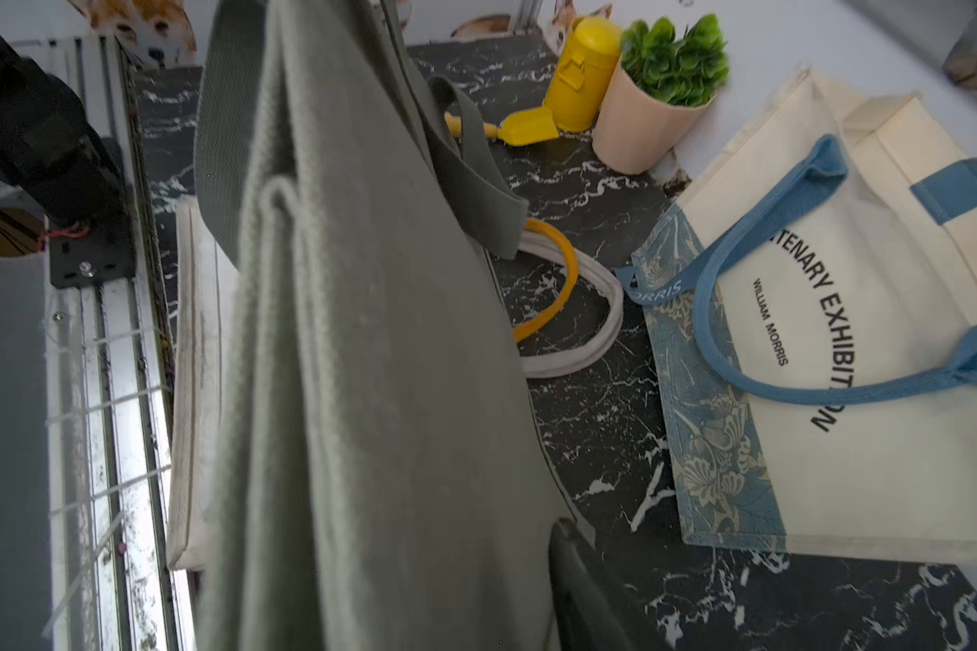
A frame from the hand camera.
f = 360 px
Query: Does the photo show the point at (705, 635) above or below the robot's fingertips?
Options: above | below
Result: below
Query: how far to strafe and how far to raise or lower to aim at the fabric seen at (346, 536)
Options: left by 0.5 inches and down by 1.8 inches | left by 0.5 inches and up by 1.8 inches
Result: left by 0.5 inches and up by 1.8 inches
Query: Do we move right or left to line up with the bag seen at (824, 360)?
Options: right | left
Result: right
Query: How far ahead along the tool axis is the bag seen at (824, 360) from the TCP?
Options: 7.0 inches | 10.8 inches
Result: 7.0 inches
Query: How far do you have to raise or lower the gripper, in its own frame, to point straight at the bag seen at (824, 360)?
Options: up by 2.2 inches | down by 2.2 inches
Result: down by 2.2 inches
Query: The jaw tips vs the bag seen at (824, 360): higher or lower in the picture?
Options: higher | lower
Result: lower
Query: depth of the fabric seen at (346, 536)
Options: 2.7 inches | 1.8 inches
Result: 1.8 inches
